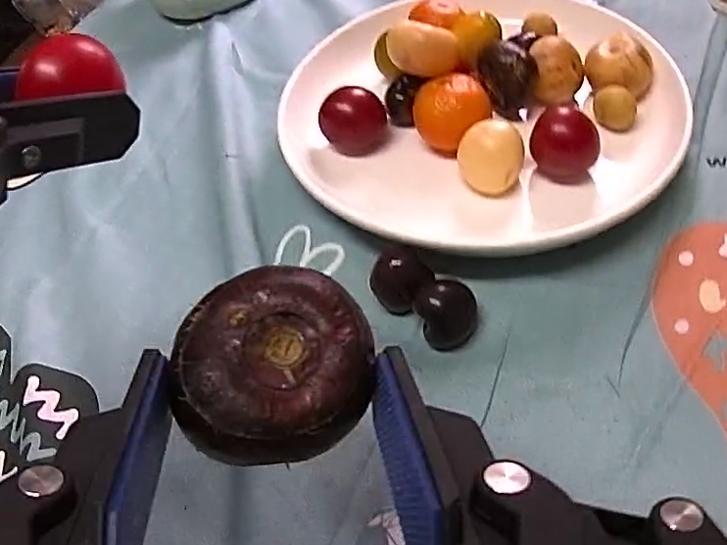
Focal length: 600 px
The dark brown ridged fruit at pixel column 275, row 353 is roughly 3.8 centimeters across.
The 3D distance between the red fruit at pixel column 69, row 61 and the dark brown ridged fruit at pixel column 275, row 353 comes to 9.7 centimeters.
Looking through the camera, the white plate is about 33.2 centimeters away.
